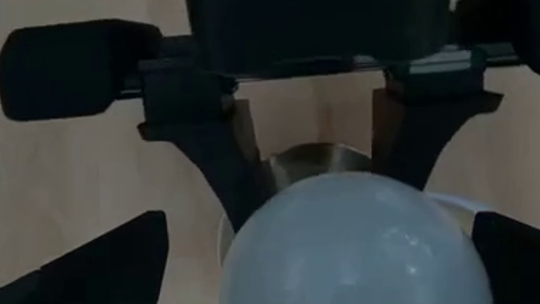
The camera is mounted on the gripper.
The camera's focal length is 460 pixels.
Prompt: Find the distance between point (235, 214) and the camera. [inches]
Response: 6.1

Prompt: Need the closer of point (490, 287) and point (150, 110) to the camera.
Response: point (490, 287)

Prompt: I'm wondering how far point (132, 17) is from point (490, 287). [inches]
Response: 8.4

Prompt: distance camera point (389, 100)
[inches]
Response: 6.3

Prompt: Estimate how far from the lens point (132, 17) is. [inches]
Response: 9.6

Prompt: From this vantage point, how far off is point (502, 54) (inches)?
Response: 5.3

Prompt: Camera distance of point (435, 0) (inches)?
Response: 3.1

